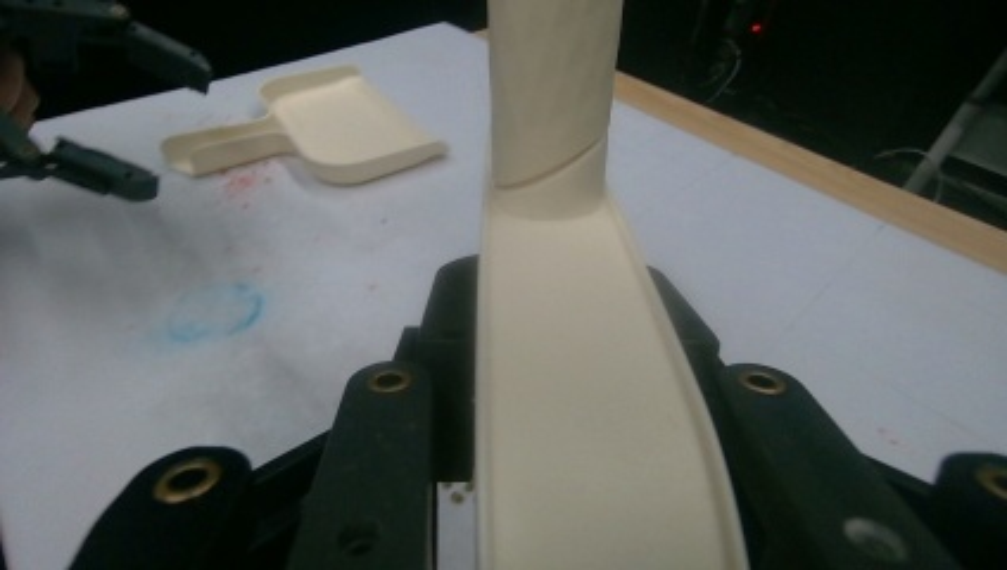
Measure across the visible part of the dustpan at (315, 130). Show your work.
Physical size: about 18.5 cm
Endpoints: (166, 159), (404, 114)
Size in pixels = sqrt((404 - 166)^2 + (159 - 114)^2) = 242 px
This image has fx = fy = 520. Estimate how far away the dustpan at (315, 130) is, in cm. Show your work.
Depth = focal length * physical size / size in pixels = 520 * 18.5 / 242 = 39.8 cm
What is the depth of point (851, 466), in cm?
5.6
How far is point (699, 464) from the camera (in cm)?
6.4
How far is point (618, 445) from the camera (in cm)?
6.7
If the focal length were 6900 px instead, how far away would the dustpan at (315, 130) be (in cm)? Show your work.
Depth = focal length * physical size / size in pixels = 6900 * 18.5 / 242 = 527.5 cm
